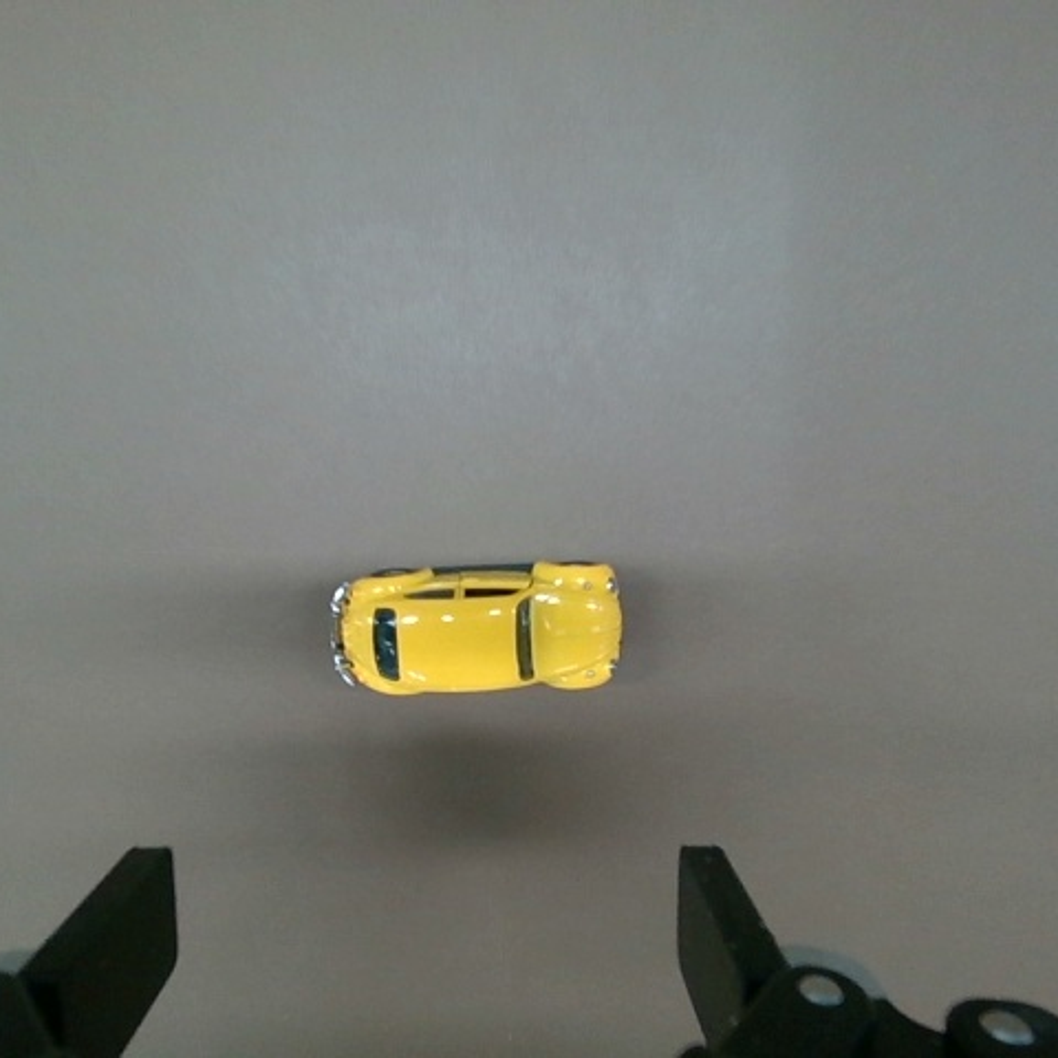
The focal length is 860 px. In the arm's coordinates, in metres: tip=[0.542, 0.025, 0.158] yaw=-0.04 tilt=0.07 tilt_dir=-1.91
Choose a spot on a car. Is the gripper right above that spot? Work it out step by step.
Car: pixel (477, 629)
Spot straight below the gripper: (460, 659)
Error right in the image: about 0.007 m
Error up in the image: about 0.010 m
Image right, in the arm's axes = (cos(yaw), sin(yaw)) = (cos(-0.04), sin(-0.04)) = (0.999, -0.040)
Image up, in the arm's axes = (-sin(yaw), cos(yaw)) = (0.040, 0.999)
Move = error right * image right + error up * image up = 0.007 * (0.999, -0.040) + 0.010 * (0.040, 0.999) = (0.007, 0.010) m
New position = tip + move = (0.542, 0.025) + (0.007, 0.010) = (0.549, 0.035) m
Distance to move = sqrt(0.007^2 + 0.010^2) = 0.012 m
Lined up (within 0.02 m)? 0.012 < 0.02, so yes
